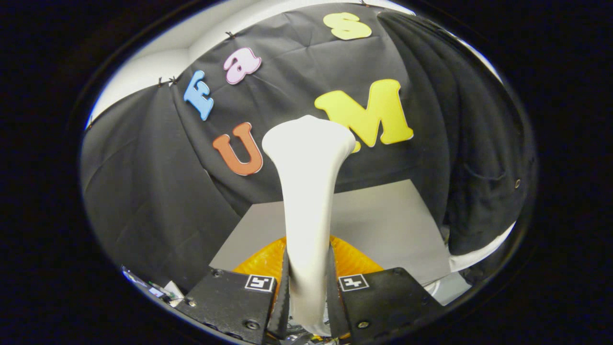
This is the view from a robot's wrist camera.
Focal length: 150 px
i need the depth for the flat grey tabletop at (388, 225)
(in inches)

Estimated at 10.8 in.

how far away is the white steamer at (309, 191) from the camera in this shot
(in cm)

About 12.3 cm.

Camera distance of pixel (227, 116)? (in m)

It's roughly 0.633 m from the lens.

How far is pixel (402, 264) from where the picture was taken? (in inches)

Somewhere near 6.9 in.

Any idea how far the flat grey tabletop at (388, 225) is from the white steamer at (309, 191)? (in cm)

I'd say 24.4 cm.

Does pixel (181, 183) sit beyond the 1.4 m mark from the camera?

no

